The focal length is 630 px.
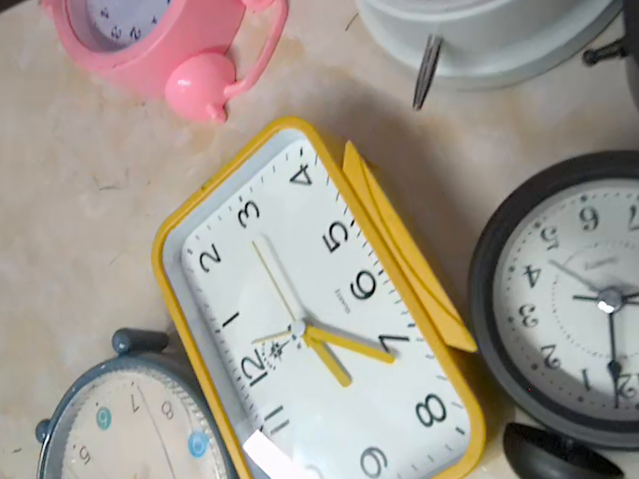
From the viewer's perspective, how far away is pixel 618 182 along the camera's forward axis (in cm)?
19.9

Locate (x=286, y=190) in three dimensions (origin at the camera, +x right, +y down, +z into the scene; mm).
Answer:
(-15, -19, 266)

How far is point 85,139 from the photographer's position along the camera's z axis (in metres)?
0.372

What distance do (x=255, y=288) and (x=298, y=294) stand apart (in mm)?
22

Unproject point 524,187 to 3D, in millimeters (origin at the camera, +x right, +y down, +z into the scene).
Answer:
(65, -16, 208)

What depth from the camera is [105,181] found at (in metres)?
0.360

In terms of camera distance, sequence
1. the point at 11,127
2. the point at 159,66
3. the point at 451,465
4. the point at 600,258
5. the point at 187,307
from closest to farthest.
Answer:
the point at 600,258
the point at 451,465
the point at 187,307
the point at 159,66
the point at 11,127

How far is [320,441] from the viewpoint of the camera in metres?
0.247

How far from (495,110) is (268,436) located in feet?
0.510

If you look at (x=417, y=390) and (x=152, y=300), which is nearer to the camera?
(x=417, y=390)

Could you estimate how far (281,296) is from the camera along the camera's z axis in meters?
0.264

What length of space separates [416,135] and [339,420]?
4.63 inches

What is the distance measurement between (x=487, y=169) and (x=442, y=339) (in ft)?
0.250

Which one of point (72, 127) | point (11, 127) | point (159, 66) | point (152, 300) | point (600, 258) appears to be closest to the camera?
point (600, 258)

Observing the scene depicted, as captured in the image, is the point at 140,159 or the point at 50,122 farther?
the point at 50,122

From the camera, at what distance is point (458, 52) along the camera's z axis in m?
0.242

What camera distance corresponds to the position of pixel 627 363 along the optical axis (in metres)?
0.195

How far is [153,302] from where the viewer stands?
13.06 inches

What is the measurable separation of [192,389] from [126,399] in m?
0.041

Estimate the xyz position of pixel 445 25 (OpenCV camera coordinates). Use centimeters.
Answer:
(4.3, -7.0, 22.6)

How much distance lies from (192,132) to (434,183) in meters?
0.137

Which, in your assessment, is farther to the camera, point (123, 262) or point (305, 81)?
point (123, 262)

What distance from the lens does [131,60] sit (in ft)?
0.989
